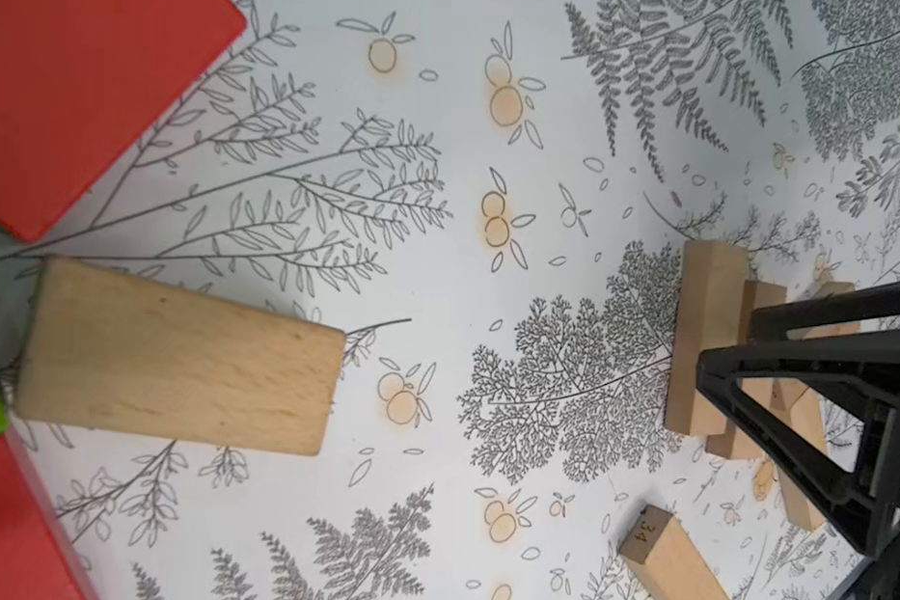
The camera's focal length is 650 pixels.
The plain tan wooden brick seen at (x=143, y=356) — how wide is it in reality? 2.9 centimetres
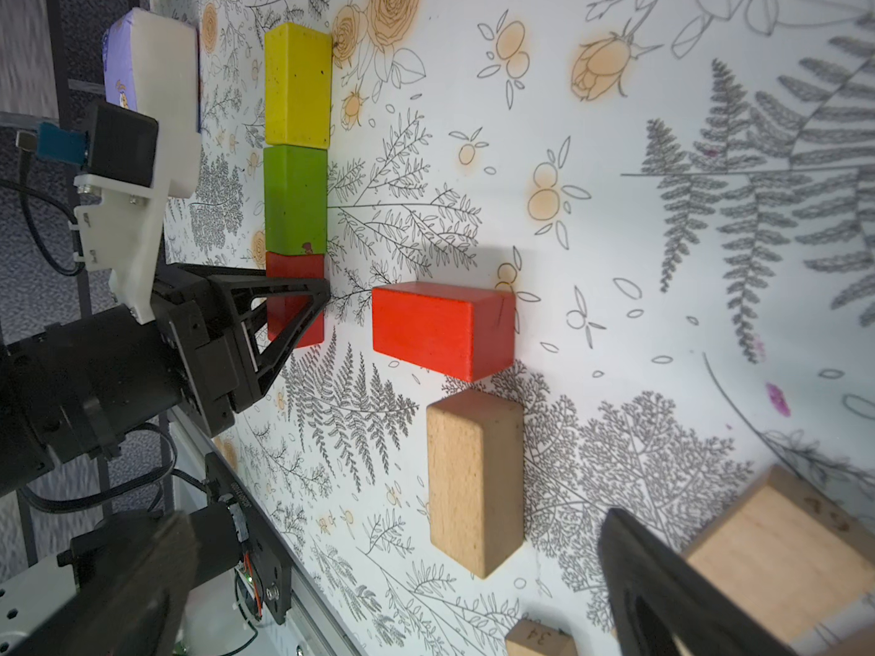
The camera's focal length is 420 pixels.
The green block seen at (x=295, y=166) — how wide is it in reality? 3.8 centimetres
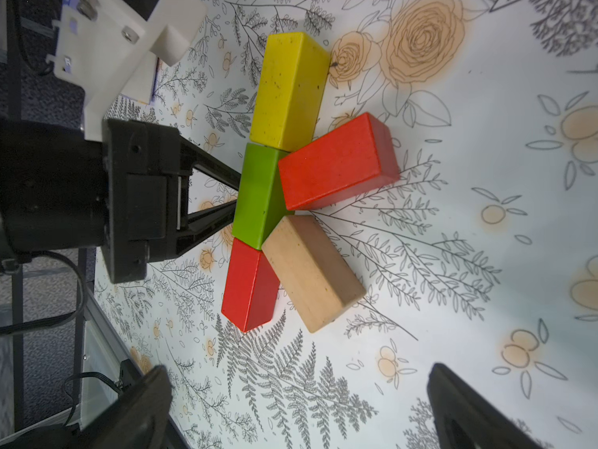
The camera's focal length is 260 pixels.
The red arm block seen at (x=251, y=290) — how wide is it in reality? 3.8 centimetres
